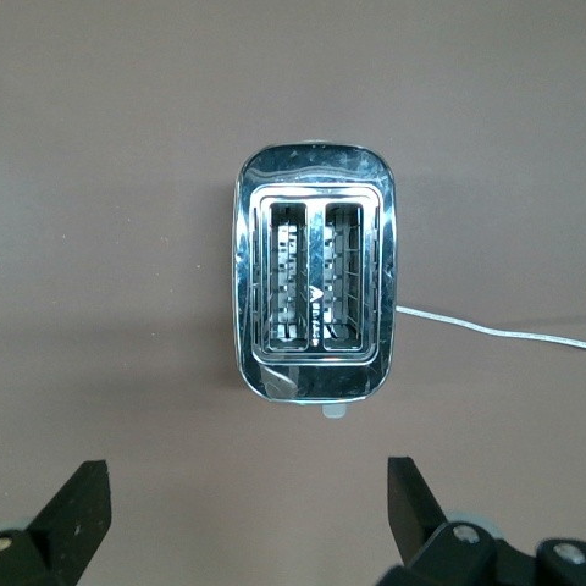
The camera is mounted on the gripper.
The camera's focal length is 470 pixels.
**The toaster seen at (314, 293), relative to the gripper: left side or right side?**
right

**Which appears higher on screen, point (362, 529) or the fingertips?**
the fingertips

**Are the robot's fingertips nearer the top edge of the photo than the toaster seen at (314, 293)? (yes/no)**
no

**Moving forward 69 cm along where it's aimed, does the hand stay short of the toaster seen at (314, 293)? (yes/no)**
no

